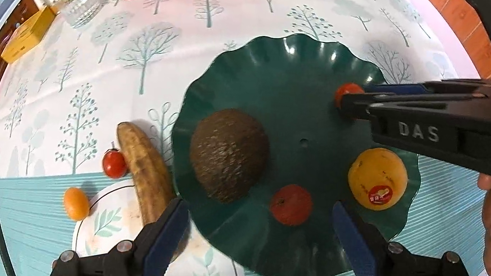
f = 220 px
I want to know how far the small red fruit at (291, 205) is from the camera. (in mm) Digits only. 161
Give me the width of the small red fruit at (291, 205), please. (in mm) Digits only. 32
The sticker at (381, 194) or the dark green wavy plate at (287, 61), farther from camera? dark green wavy plate
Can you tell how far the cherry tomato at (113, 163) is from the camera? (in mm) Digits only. 181
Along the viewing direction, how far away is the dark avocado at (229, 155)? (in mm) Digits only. 152
